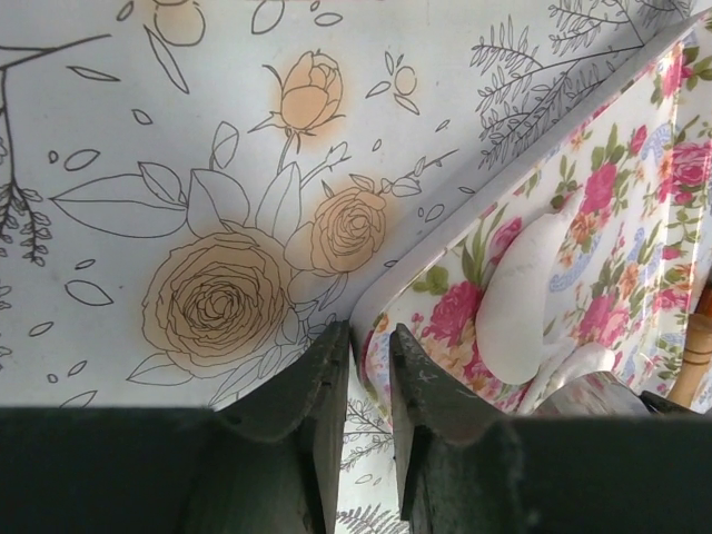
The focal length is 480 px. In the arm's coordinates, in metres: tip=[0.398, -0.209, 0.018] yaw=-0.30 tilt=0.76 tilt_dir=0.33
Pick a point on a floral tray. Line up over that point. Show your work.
Floral tray: at (628, 149)
Spot straight below the gripper: (365, 332)
Gap right in the picture ≈ 0.144 m
Gap up in the picture ≈ 0.039 m
Picture right, in the arm's axes = (cos(yaw), sin(yaw)) = (cos(-0.30), sin(-0.30)) = (0.955, -0.296)
Picture up, in the arm's axes = (-sin(yaw), cos(yaw)) = (0.296, 0.955)
Move = gap right × picture right + gap up × picture up = 0.144 × (0.955, -0.296) + 0.039 × (0.296, 0.955) = (0.149, -0.005) m
Goal = tip + move = (0.398, -0.209) + (0.149, -0.005) = (0.547, -0.214) m
Length of the move = √(0.149² + (-0.005)²) = 0.149 m
Lined up to begin with (within 0.02 m)? 0.149 ≥ 0.02, so no
